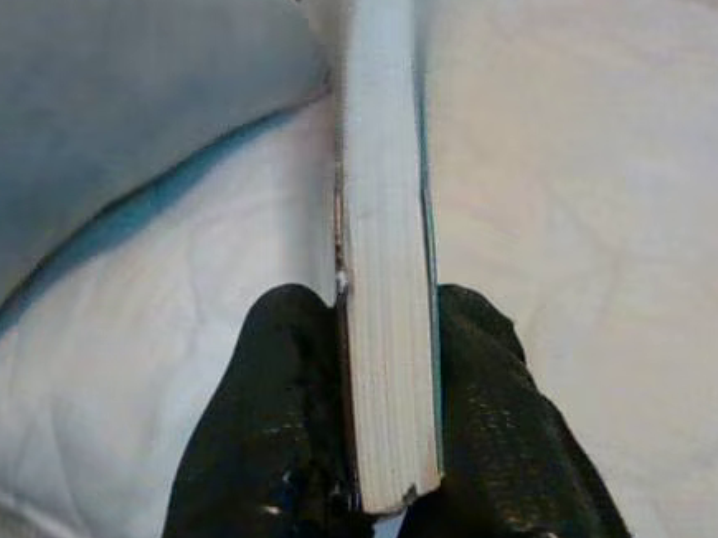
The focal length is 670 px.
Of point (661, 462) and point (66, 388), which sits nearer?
point (661, 462)

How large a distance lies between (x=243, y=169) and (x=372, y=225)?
387mm

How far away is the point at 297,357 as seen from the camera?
7.3 centimetres

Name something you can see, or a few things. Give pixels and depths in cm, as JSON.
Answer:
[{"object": "book", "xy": [387, 240], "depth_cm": 7.3}]

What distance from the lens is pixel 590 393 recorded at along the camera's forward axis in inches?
11.06

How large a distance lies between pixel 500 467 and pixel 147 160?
1.297ft

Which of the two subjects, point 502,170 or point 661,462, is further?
point 502,170

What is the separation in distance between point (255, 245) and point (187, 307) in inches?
2.16

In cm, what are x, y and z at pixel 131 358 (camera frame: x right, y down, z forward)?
(-11.9, 4.7, 33.9)

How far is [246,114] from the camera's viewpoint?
47.9 cm

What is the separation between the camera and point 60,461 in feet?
1.074

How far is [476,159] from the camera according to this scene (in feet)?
1.394

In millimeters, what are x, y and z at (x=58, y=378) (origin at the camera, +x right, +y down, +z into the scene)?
(-160, 59, 345)

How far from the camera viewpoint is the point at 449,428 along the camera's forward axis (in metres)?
0.066

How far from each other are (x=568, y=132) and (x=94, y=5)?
30.7 cm

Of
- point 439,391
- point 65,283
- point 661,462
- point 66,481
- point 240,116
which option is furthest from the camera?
point 240,116

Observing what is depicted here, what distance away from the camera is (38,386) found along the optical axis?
346mm

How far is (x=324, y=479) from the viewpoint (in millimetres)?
62
